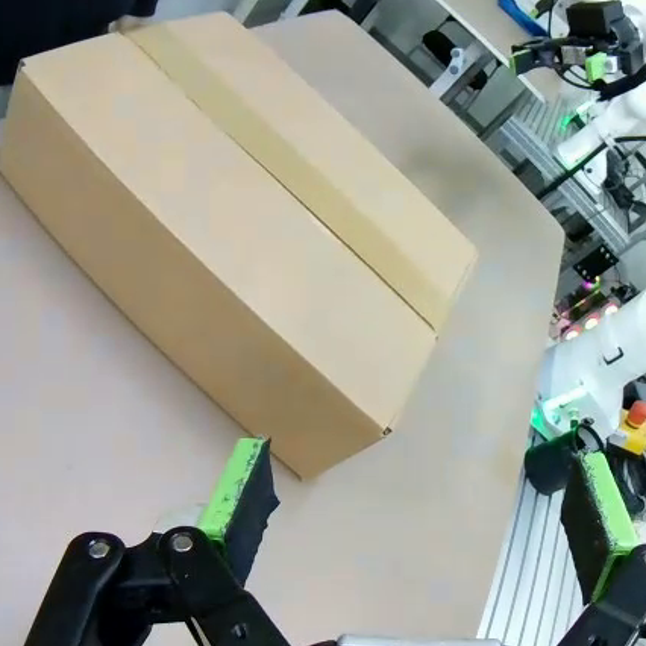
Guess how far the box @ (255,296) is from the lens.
31.9 centimetres
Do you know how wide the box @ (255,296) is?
14.4 centimetres
